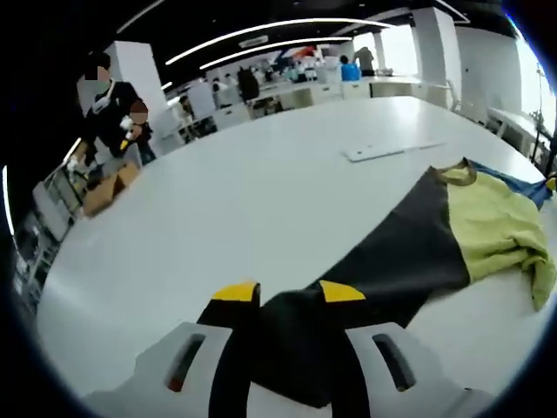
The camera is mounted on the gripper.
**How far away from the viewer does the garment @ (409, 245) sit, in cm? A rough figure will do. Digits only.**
17

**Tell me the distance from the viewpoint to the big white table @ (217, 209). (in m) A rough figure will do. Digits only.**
0.31

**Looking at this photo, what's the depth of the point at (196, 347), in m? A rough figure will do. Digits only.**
0.05

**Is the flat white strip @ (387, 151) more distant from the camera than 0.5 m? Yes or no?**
no

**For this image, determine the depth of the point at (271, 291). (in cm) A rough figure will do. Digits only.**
18

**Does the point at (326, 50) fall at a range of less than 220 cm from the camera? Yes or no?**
no

